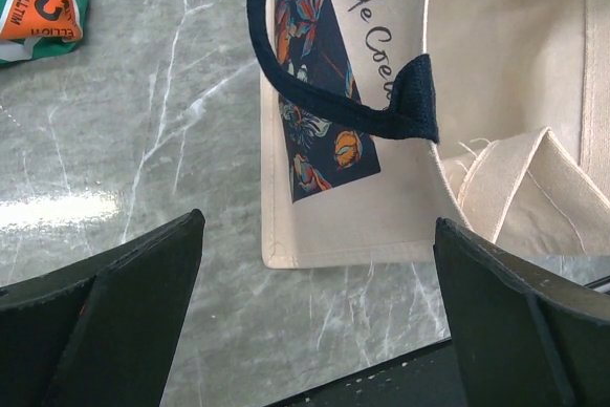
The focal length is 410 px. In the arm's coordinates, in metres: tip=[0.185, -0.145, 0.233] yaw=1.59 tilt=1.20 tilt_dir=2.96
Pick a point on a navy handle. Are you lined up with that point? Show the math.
Navy handle: pixel (409, 118)
Going straight down, the gripper lands at: (203, 260)
Error right in the picture ≈ 0.036 m
Error up in the picture ≈ 0.045 m
Picture right, in the arm's axes = (cos(yaw), sin(yaw)) = (cos(1.59), sin(1.59)) = (-0.019, 1.000)
Picture up, in the arm's axes = (-sin(yaw), cos(yaw)) = (-1.000, -0.019)
Move = error right × picture right + error up × picture up = 0.036 × (-0.019, 1.000) + 0.045 × (-1.000, -0.019) = (-0.046, 0.035) m
Target = tip + move = (0.185, -0.145) + (-0.046, 0.035) = (0.139, -0.110) m
Length of the move = √((-0.046)² + 0.035²) = 0.058 m
Lined up (within 0.02 m)? 0.058 ≥ 0.02, so no
